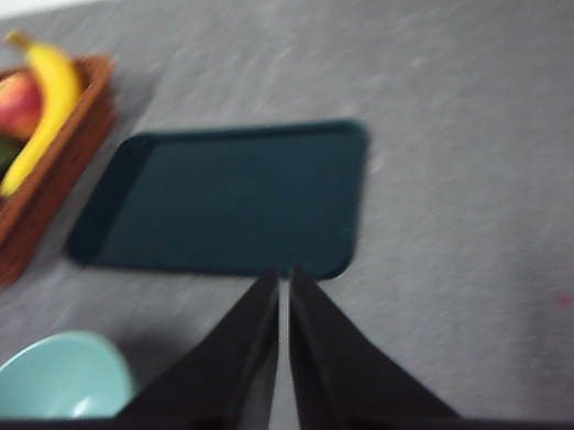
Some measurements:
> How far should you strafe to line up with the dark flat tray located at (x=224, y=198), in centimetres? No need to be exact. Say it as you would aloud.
five centimetres to the left
